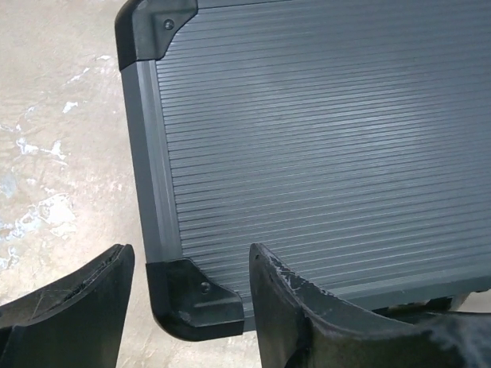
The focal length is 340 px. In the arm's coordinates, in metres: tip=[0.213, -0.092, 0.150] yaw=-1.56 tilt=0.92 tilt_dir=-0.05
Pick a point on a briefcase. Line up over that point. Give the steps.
Briefcase: pixel (343, 143)
Going straight down, the gripper lands at: (187, 245)
Error right in the image ~ 0.090 m
Error up in the image ~ 0.058 m
Image right, in the arm's axes = (cos(yaw), sin(yaw)) = (cos(-1.56), sin(-1.56)) = (0.011, -1.000)
Image up, in the arm's axes = (-sin(yaw), cos(yaw)) = (1.000, 0.011)
Move = error right * image right + error up * image up = 0.090 * (0.011, -1.000) + 0.058 * (1.000, 0.011) = (0.059, -0.089) m
New position = tip + move = (0.213, -0.092) + (0.059, -0.089) = (0.272, -0.181) m
Distance to move = sqrt(0.059**2 + (-0.089)**2) = 0.107 m
Lined up before the move (within 0.02 m)? 0.107 >= 0.02, so no
